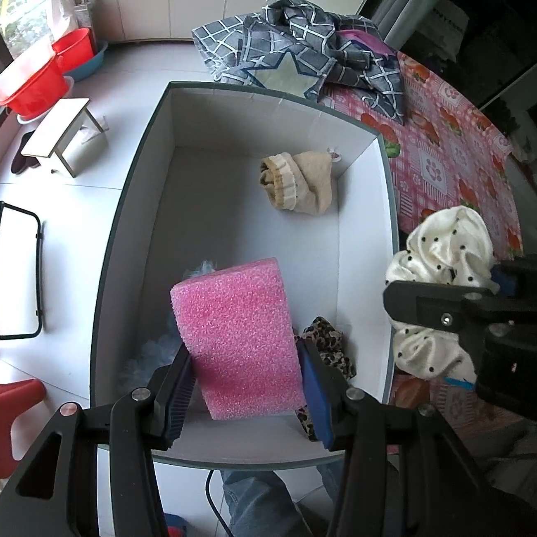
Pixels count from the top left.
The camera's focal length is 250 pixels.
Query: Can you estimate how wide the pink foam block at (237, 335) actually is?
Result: Approximately 1.7 in.
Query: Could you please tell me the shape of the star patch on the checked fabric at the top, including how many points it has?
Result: It is a star with five points.
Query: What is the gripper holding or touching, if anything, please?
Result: A pink sponge-like block
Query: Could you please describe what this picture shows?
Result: A black gripper is over an open box on a table with a red patterned cloth, with a pink sponge-like block, scrunched fabric items and a checked cloth in view, and a tiled floor with a small stool and red basins to the left.
